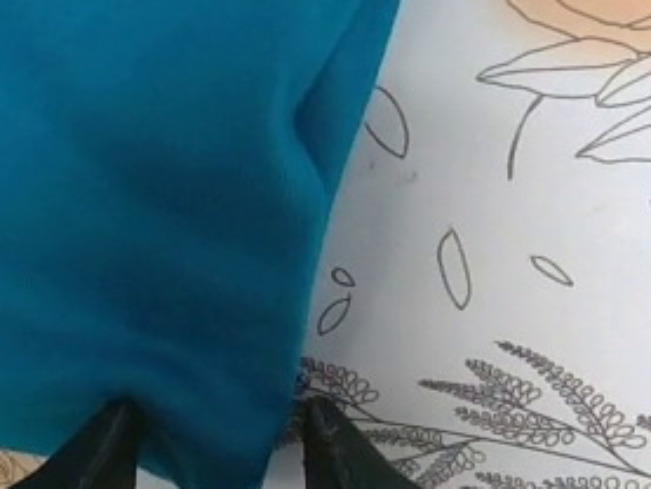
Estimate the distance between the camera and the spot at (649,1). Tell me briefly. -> I'd say 12.0 centimeters.
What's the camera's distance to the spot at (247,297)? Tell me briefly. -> 13.7 centimeters.
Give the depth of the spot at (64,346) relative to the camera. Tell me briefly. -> The camera is 14.3 centimeters from the spot at (64,346).
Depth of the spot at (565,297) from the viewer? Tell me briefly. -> Roughly 13.8 centimeters from the viewpoint.
